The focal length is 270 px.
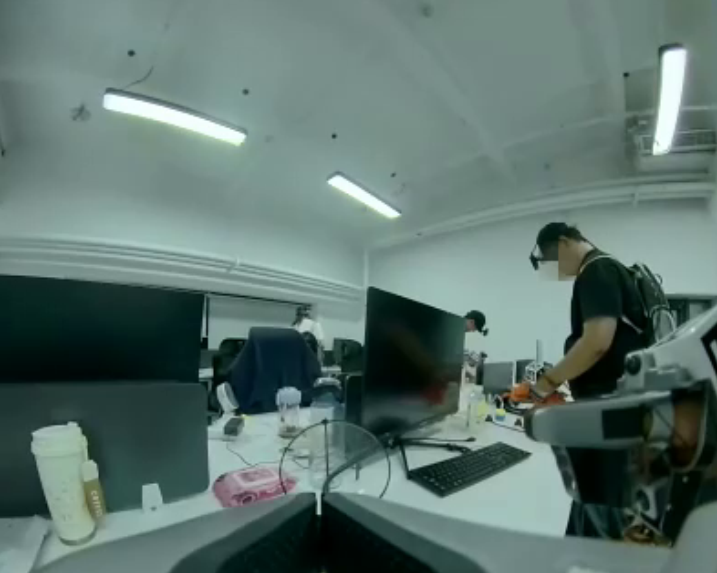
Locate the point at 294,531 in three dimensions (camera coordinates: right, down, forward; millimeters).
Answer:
(-20, 85, 70)

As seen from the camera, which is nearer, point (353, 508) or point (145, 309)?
point (353, 508)

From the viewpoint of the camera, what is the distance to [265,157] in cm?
309.8

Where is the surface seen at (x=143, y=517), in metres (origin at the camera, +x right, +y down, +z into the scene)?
(-0.380, 0.401, 0.284)

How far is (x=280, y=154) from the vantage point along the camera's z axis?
10.127 feet

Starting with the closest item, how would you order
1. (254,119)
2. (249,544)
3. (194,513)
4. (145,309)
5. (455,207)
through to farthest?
(249,544) < (194,513) < (145,309) < (254,119) < (455,207)

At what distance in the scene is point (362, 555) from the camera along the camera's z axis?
64 millimetres

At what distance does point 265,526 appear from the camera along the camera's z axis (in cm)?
6.1

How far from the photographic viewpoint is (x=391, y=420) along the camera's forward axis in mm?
631

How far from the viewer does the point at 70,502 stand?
0.593 ft

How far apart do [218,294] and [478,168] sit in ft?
12.17

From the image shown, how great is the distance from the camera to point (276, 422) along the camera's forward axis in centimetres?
99.5

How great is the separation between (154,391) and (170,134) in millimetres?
3198

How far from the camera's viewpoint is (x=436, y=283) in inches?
153.27

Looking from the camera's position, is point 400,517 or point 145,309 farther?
point 145,309

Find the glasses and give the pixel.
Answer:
[336, 464]

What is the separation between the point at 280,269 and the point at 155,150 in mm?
2043

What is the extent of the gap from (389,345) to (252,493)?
44.5 centimetres
